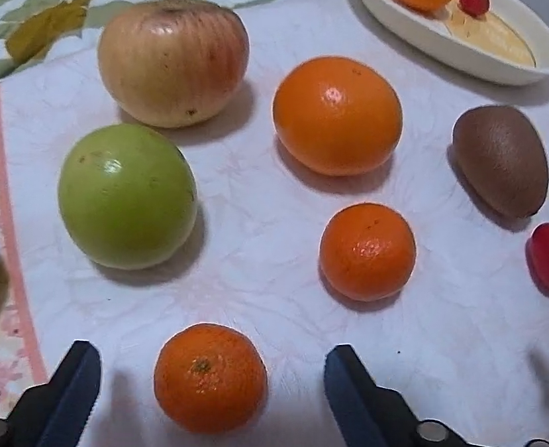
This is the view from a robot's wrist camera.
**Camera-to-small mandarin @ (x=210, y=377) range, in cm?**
11.2 centimetres

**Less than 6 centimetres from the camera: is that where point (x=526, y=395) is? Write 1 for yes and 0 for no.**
0

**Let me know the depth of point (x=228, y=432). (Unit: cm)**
12.8 centimetres

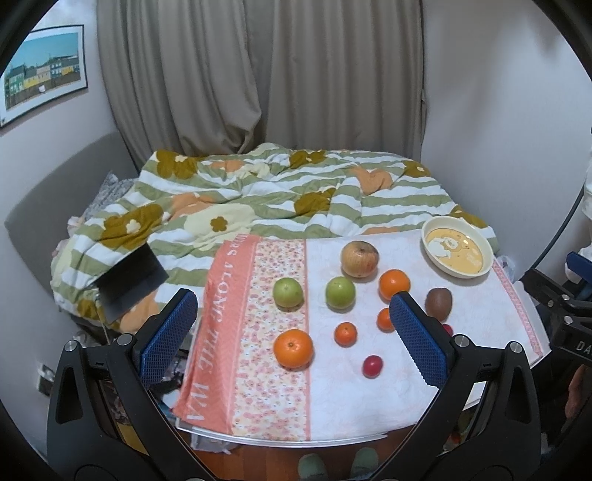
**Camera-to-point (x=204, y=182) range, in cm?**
102.4 centimetres

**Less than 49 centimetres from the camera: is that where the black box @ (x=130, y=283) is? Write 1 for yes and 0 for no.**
0

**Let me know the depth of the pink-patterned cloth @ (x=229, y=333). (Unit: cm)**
34.2 centimetres

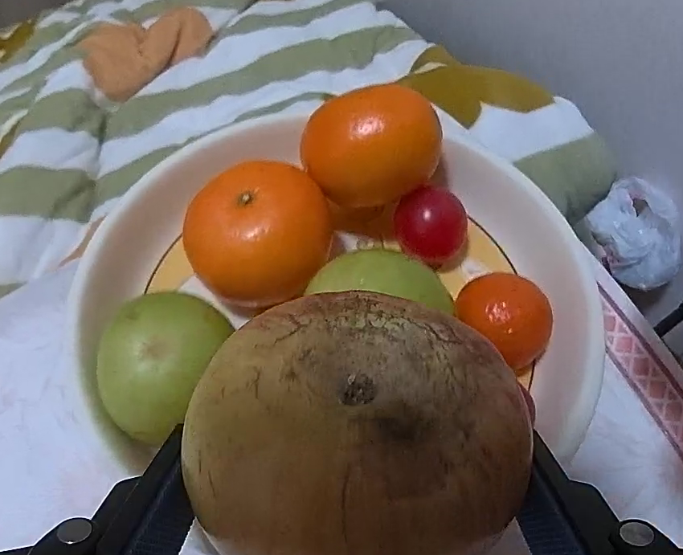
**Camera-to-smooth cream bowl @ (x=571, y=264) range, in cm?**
18.1 centimetres

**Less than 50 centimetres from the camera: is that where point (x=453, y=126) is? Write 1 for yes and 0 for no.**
1

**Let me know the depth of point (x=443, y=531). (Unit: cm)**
7.0 centimetres

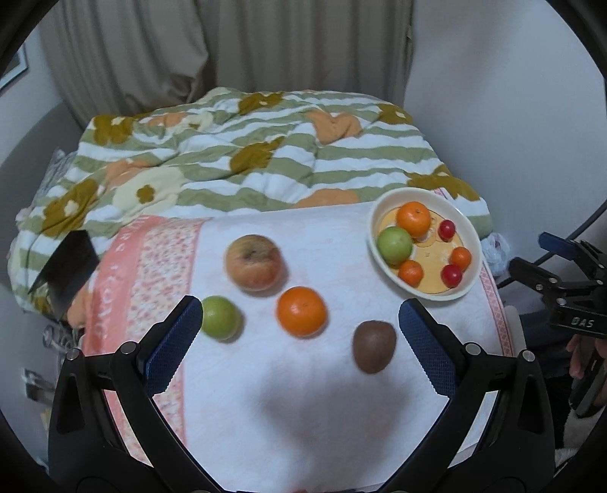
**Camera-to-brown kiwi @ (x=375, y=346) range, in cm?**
22.3 centimetres

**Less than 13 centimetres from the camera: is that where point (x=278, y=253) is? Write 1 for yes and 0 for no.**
0

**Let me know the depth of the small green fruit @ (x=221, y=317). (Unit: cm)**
23.6 centimetres

